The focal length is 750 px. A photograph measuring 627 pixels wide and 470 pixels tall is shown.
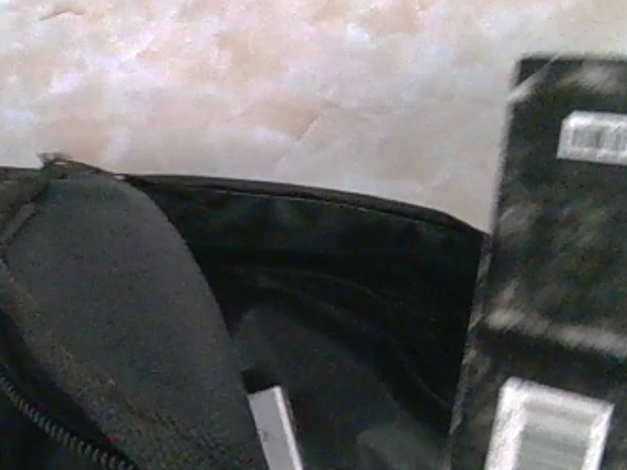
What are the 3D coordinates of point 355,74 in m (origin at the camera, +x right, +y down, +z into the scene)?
(0.024, -0.093, 0.448)

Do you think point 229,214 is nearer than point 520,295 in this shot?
No

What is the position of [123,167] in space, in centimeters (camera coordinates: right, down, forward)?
(-10.9, -3.9, 42.3)

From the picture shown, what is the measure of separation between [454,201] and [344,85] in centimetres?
9.4

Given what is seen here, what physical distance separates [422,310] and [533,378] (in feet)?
0.37

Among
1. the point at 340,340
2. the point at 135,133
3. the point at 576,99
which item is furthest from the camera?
the point at 135,133

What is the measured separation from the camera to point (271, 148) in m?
0.43

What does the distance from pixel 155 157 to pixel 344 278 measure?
0.509ft

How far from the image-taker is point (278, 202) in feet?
1.01

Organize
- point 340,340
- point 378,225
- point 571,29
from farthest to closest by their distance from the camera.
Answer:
1. point 571,29
2. point 340,340
3. point 378,225

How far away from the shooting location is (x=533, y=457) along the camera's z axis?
0.700ft

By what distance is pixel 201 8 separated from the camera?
0.47 metres

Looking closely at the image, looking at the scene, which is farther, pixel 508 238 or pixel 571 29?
pixel 571 29

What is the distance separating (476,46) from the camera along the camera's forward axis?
455mm

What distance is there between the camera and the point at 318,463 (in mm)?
307

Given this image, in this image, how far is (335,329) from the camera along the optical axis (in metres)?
0.33

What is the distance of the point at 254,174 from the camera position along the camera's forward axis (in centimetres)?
42.2

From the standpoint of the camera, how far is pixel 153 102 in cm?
44.0

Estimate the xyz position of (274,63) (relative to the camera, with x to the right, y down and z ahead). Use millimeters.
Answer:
(-24, -102, 450)

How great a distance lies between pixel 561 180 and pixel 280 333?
15.9 centimetres

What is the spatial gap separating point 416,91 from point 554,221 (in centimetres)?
25.1

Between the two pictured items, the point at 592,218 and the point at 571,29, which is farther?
the point at 571,29
